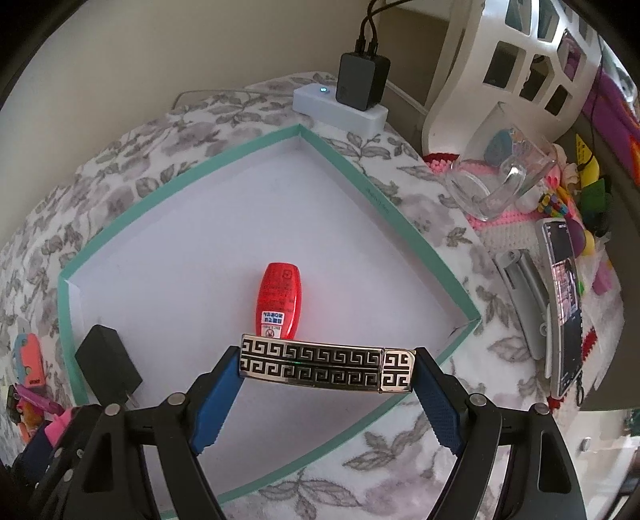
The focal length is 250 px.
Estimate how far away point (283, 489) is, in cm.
12.0
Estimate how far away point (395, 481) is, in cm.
12.4
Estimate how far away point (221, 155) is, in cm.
18.3
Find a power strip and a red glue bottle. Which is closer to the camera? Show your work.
Power strip: pixel (339, 106), depth ~ 22.6 cm
Red glue bottle: pixel (279, 298), depth ~ 14.5 cm
Compare the depths: 14.5 < 22.6
Closer: red glue bottle
